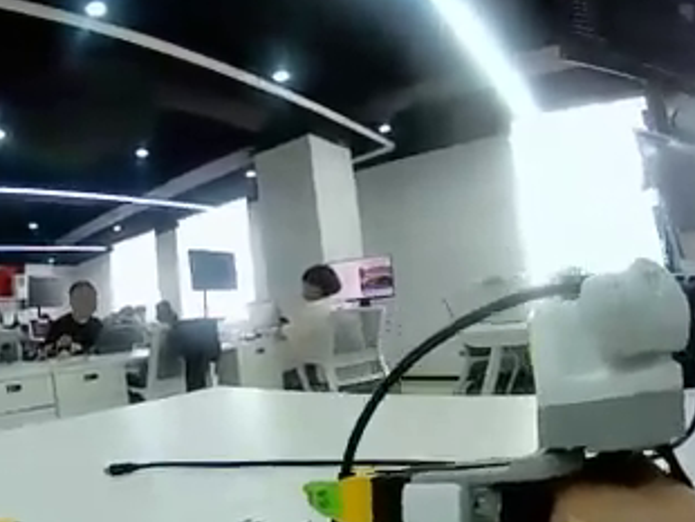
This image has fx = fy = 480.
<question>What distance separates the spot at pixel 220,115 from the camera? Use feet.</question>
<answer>13.6 ft</answer>
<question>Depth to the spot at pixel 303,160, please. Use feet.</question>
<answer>15.0 ft</answer>
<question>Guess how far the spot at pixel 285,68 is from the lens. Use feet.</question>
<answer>11.8 ft</answer>
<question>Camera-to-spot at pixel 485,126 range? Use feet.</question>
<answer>16.6 ft</answer>
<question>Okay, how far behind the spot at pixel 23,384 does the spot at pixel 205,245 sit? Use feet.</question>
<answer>16.8 ft</answer>
